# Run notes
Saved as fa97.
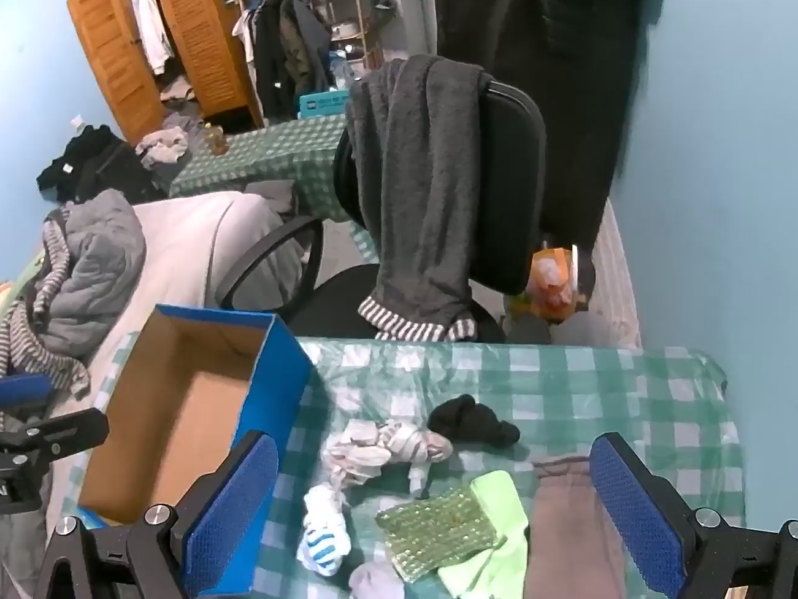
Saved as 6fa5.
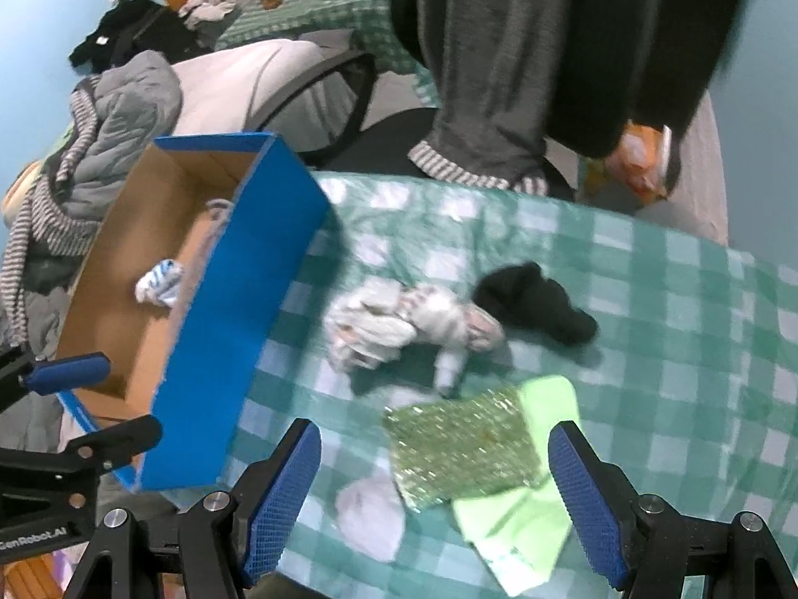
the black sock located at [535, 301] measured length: 89 millimeters
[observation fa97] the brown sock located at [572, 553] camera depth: 291 millimeters
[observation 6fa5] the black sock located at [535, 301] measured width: 44 millimeters
